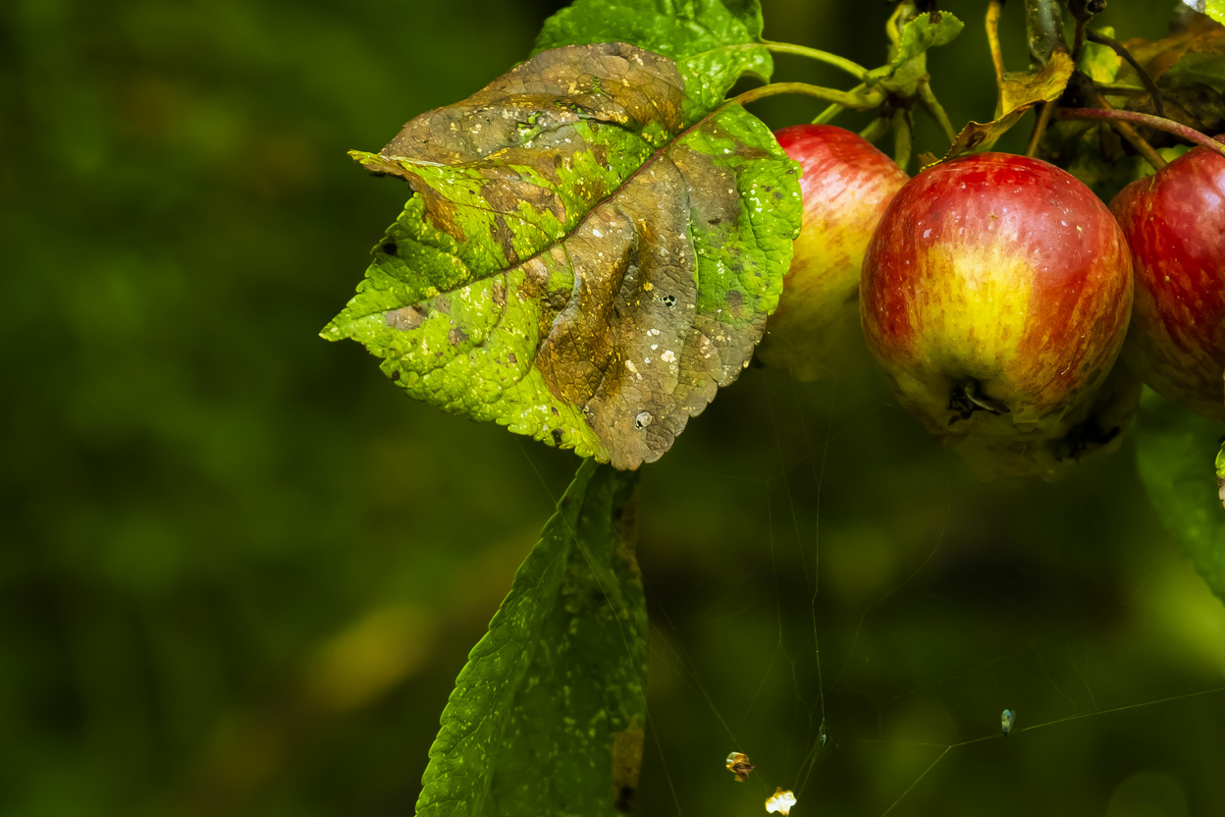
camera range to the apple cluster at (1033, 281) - 28.5 cm
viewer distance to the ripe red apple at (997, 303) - 28.7 cm
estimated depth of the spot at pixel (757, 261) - 29.3 cm
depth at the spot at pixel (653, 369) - 28.5 cm
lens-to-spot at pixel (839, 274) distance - 32.0 cm
